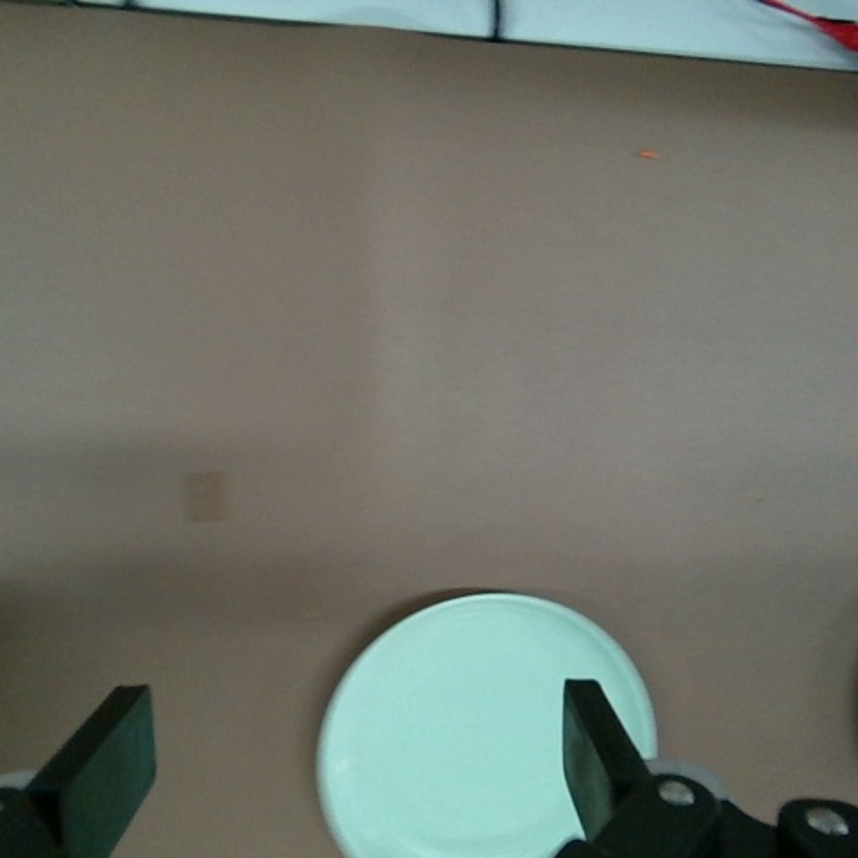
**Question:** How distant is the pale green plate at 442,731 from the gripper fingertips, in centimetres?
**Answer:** 28.7 centimetres.

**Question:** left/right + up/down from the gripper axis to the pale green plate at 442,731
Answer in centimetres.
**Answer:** 3.2 centimetres to the right, 14.1 centimetres down.

